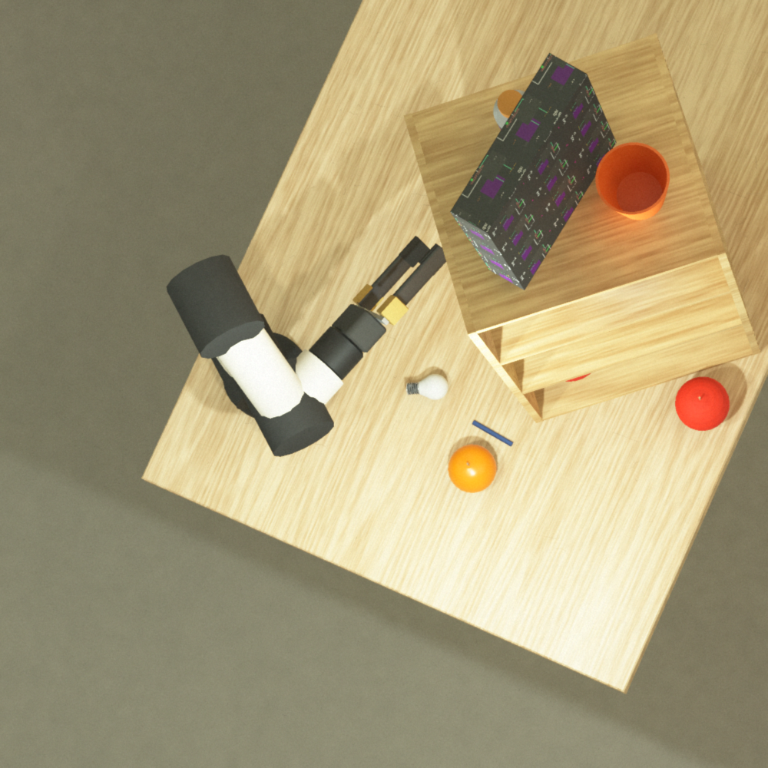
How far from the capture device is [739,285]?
13.777 ft

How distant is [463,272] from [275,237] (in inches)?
27.40

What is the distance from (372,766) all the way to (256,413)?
3.623 ft

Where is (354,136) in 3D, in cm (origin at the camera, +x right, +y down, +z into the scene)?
(-4.0, -33.3, 434.5)

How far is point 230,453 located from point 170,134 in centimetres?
111.3

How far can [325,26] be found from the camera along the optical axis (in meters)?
5.263

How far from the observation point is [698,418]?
4.130 m

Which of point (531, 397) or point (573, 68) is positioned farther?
point (531, 397)

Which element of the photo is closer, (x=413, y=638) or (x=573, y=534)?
(x=573, y=534)

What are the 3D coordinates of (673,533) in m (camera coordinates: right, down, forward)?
(0.374, 0.193, 4.165)

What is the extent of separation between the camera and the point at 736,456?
500.7 cm

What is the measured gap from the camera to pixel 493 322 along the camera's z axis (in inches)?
144.51

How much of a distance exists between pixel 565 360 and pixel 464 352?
260 millimetres

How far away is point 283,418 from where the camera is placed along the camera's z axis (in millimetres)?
4051

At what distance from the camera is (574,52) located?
4.311 m

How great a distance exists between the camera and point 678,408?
4.145 meters

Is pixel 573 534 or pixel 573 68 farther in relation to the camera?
pixel 573 534
